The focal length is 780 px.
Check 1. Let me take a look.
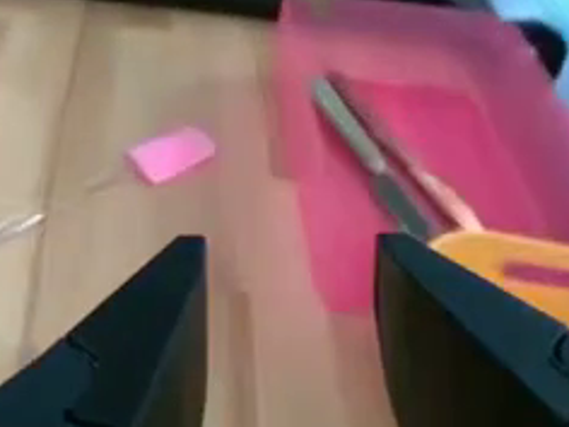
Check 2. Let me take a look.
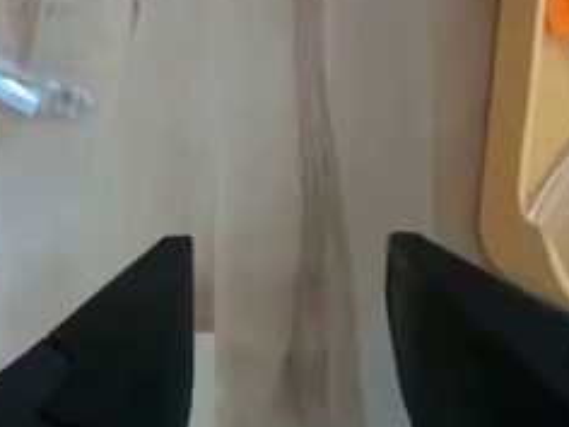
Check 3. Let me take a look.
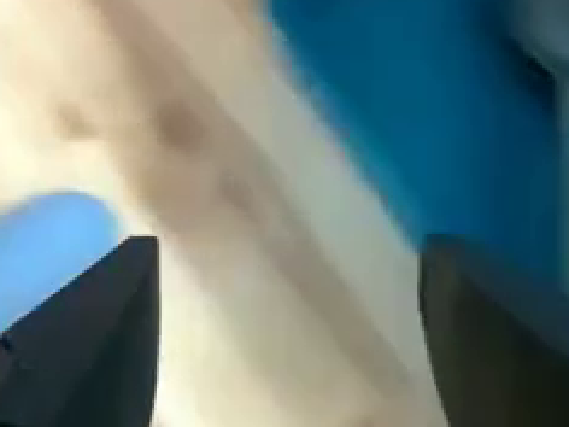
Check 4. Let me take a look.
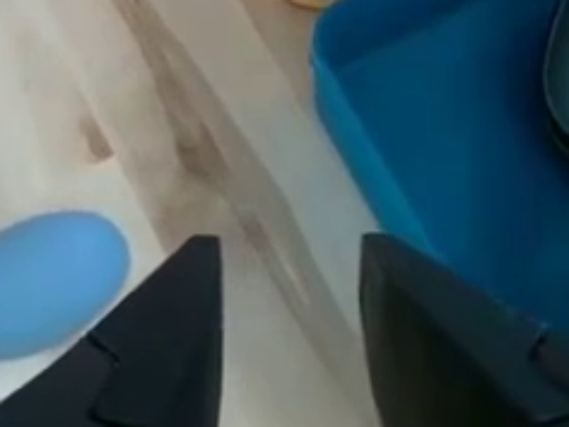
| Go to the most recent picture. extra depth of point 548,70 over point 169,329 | 10.5 inches |
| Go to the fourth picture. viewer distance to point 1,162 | 13.8 inches |
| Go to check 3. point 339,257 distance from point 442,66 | 4.0 inches |
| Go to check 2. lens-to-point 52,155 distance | 11.4 inches |
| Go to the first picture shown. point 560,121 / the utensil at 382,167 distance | 4.8 inches |
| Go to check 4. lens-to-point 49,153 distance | 13.9 inches |
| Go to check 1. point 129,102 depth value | 21.7 inches |
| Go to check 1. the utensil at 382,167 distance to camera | 21.3 inches |
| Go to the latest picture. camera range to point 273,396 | 13.6 inches |
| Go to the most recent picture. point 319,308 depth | 13.9 inches |
